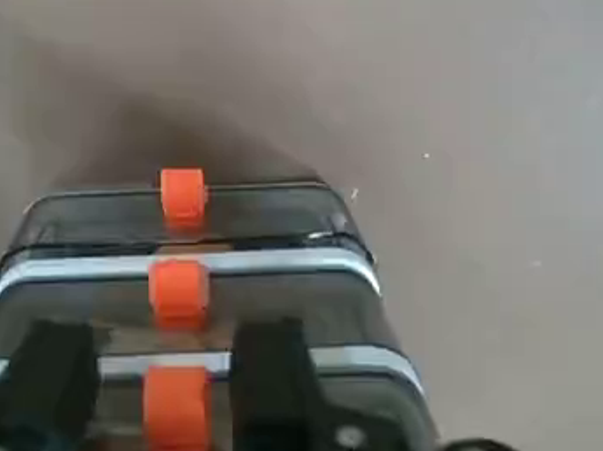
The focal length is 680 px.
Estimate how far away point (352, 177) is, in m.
0.274
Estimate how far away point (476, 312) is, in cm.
30.1
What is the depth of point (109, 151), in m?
0.268
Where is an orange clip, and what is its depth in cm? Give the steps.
Pixel: (175, 392)
Endpoints: (144, 416), (208, 416)
Size in the image = 208 - 144 = 64 px
Physical size ~ 1.5 cm
Depth = focal length * physical size / size in the image = 680 * 1.5 / 64 = 15.9 cm
